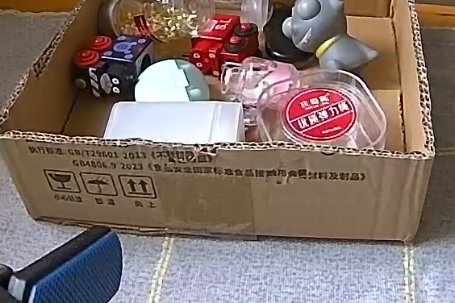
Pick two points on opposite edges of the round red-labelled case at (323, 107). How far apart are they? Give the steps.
Actual size ≈ 7.7 cm
Edges: (259, 102), (383, 112)
Size in the image = √((383 − 259)² + (112 − 102)²) = 124 px
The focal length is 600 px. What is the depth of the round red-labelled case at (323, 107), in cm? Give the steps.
Distance from the camera = focal length × actual size / size in the image = 600 × 7.7 / 124 = 37.3 cm
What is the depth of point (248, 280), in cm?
34.1
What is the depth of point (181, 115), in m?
0.363
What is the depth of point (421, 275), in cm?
34.7
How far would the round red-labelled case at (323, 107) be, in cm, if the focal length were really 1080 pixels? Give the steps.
Distance from the camera = focal length × actual size / size in the image = 1080 × 7.7 / 124 = 67.1 cm
